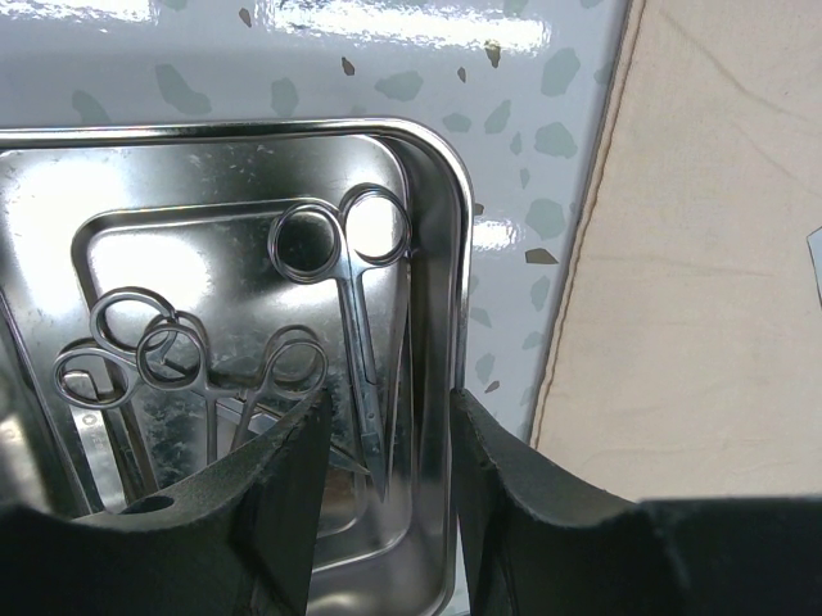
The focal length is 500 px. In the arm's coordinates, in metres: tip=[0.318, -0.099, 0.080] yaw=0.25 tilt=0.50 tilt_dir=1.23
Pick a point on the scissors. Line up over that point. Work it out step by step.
Scissors: at (347, 263)
Where the gripper would land: (351, 307)
Gap right in the image ≈ -0.001 m
Gap up in the image ≈ 0.020 m
Image right, in the arm's axes = (cos(yaw), sin(yaw)) = (cos(0.25), sin(0.25)) = (0.969, 0.247)
Image up, in the arm's axes = (-sin(yaw), cos(yaw)) = (-0.247, 0.969)
Move = gap right × image right + gap up × image up = -0.001 × (0.969, 0.247) + 0.020 × (-0.247, 0.969) = (-0.006, 0.019) m
Goal = tip + move = (0.318, -0.099) + (-0.006, 0.019) = (0.312, -0.080) m
Distance to move = √((-0.006)² + 0.019²) = 0.01992 m
Already lined up (within 0.02 m)? 0.01992 < 0.02, so yes
